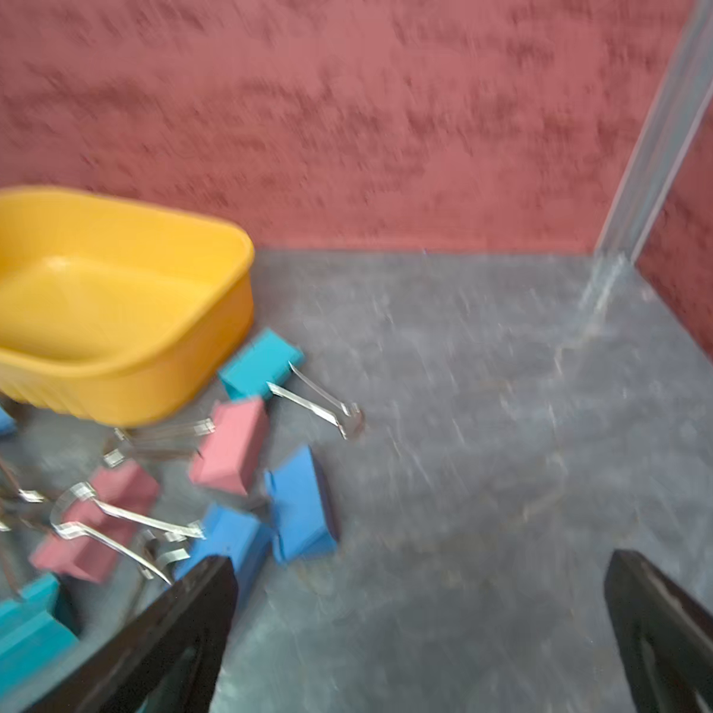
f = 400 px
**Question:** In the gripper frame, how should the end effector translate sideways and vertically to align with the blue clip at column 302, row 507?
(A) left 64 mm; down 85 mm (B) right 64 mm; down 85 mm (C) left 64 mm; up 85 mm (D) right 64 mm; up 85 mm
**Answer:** A

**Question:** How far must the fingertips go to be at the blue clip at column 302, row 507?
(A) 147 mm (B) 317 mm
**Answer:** A

